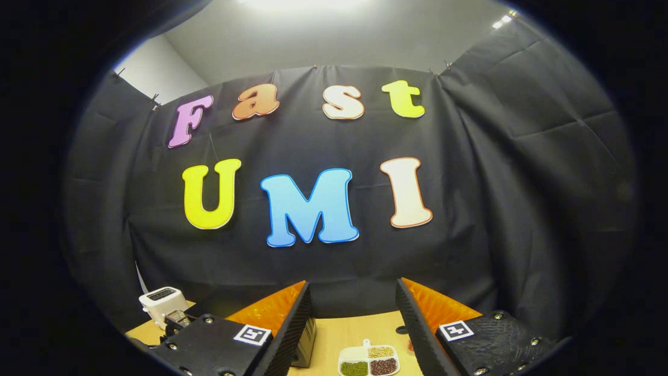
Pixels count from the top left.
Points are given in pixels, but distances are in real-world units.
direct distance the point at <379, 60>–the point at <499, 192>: 1.170 metres.
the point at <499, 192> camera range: 0.572 metres.
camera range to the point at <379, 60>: 1.023 metres.
